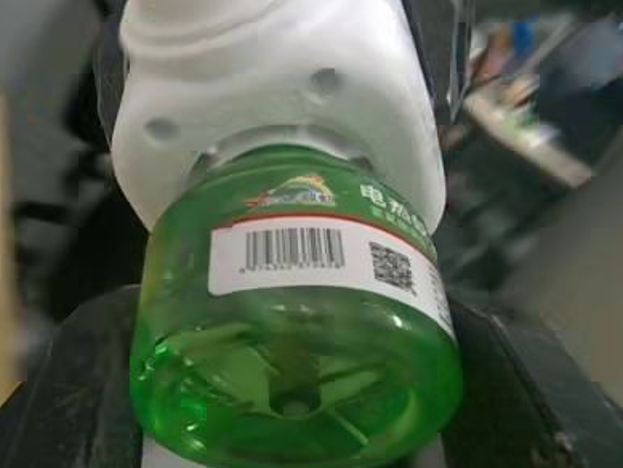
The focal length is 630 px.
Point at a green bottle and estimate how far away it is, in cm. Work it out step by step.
Location: (293, 351)
Endpoints: (136, 312), (447, 312)
Size in the image = 447 - 136 = 311 px
Real size ≈ 3.6 cm
Depth = focal length × real size / size in the image = 630 × 3.6 / 311 = 7.3 cm
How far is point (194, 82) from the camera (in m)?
0.093
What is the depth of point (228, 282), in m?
0.068
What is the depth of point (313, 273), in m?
0.067
